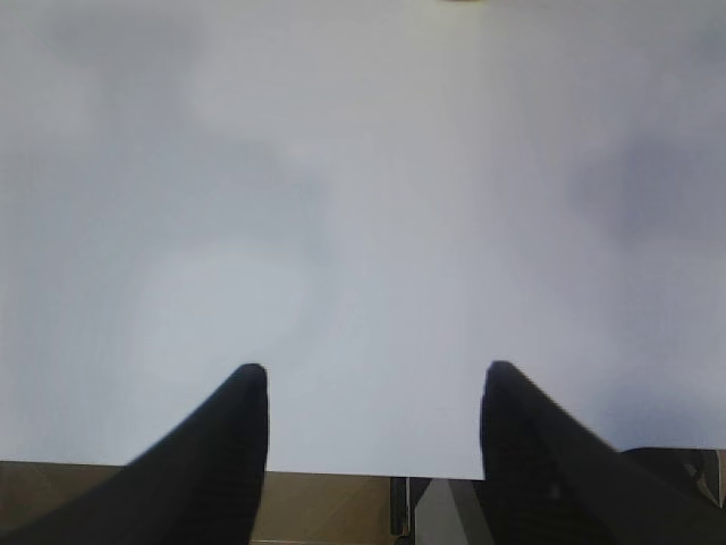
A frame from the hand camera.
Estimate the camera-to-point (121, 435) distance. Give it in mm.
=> Around 371 millimeters
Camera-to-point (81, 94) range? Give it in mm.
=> Around 381 millimeters
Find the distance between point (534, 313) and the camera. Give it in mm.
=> Around 363 millimeters
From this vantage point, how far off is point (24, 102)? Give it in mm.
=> Around 382 millimeters
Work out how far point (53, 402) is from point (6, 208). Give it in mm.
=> Around 134 millimeters
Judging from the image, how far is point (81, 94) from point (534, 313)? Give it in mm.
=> Around 336 millimeters
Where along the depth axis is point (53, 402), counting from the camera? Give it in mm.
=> Around 374 millimeters
